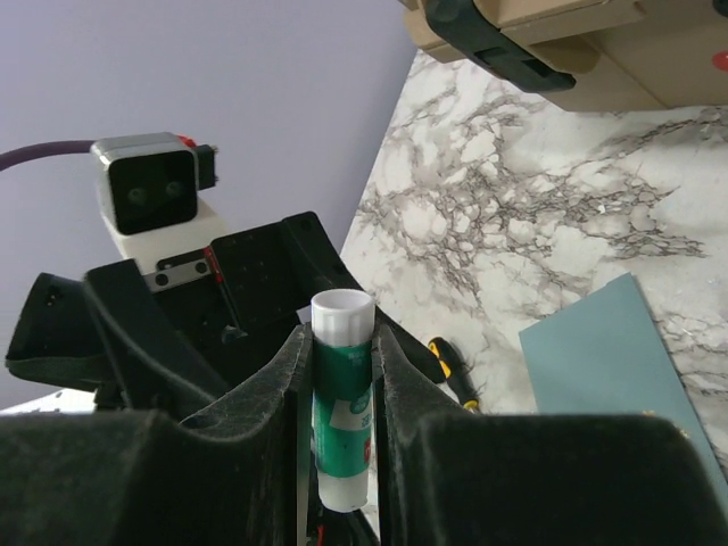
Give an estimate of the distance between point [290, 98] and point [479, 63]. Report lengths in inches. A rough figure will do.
19

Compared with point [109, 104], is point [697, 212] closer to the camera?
yes

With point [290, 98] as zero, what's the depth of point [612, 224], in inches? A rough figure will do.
-15

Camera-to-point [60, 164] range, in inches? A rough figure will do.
25

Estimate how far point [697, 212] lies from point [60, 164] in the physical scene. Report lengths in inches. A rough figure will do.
29

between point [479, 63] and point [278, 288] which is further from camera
point [479, 63]

